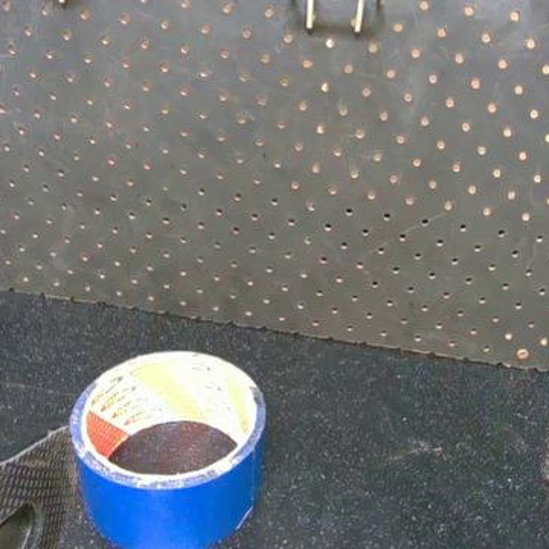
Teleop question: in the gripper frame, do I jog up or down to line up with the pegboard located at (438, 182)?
To aim directly at the pegboard located at (438, 182), the end effector must shift, in its own frame, down.
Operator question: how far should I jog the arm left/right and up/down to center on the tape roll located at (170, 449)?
Slide 0.083 meters to the left and 0.145 meters down.
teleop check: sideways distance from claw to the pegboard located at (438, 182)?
0.077 meters to the right, roughly.
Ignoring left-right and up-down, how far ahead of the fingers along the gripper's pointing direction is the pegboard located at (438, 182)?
Around 0.242 meters to go.
